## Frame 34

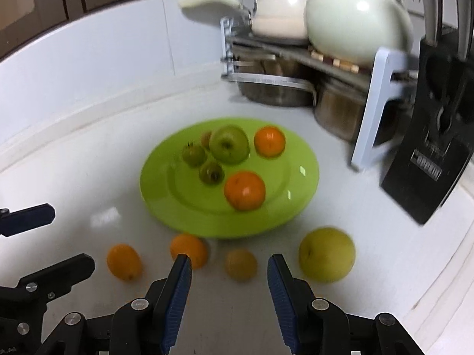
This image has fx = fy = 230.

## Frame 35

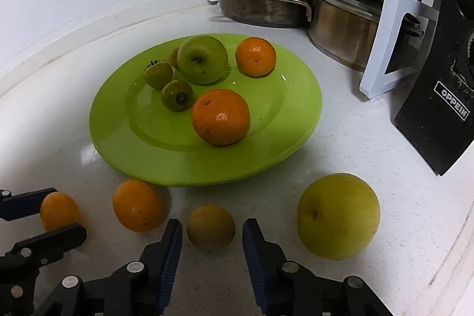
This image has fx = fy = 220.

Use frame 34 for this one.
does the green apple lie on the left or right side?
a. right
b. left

a

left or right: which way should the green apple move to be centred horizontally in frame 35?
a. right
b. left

b

